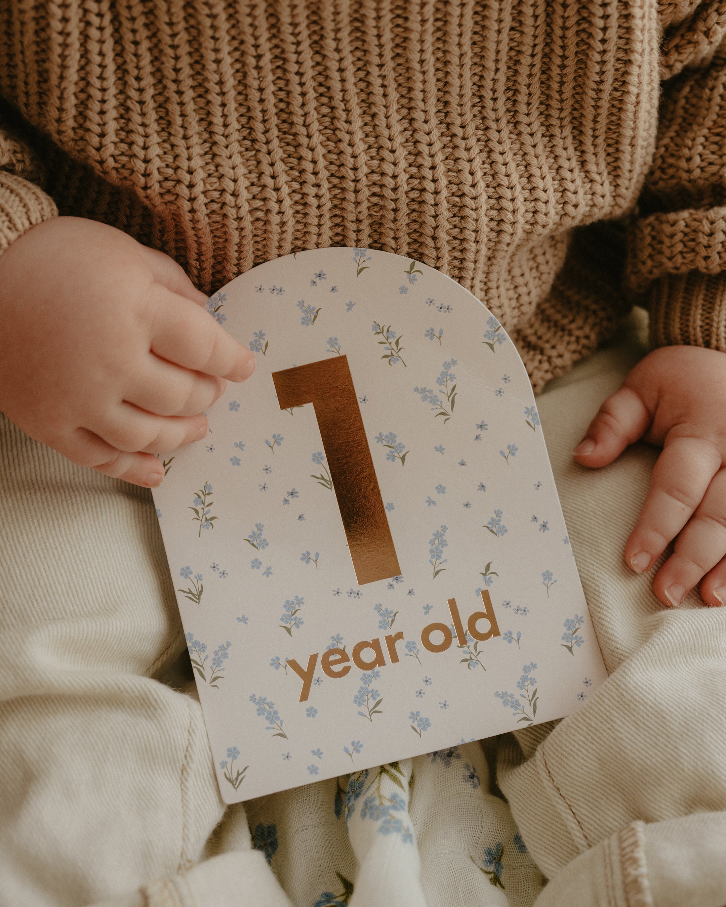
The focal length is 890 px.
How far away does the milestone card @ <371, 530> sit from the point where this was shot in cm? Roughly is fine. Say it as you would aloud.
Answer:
Twenty-two centimetres
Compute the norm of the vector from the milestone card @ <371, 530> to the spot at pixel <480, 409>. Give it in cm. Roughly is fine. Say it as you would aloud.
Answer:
Four centimetres
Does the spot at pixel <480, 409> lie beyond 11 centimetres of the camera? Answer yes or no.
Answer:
Yes
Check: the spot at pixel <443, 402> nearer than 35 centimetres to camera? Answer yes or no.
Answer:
Yes
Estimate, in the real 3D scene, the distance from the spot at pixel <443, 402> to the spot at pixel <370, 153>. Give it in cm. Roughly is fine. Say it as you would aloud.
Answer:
Six centimetres
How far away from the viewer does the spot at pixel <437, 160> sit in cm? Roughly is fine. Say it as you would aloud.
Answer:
Twenty-two centimetres
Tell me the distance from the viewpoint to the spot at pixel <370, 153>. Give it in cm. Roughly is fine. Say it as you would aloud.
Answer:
Twenty-two centimetres
